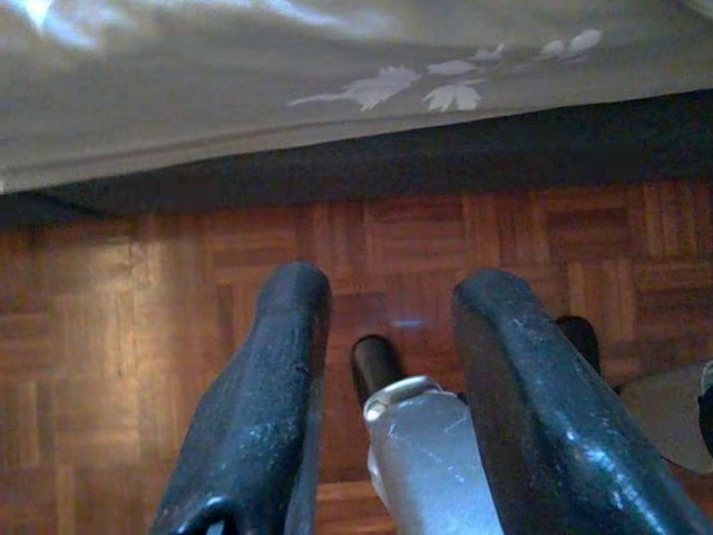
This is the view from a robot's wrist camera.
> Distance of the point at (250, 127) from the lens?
34.7cm
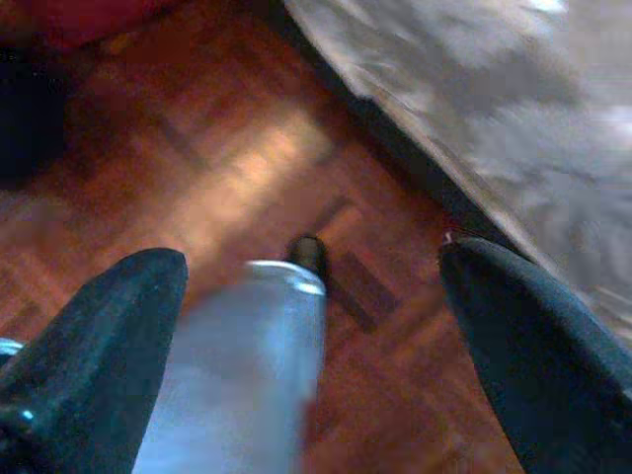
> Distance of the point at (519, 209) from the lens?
33.8cm
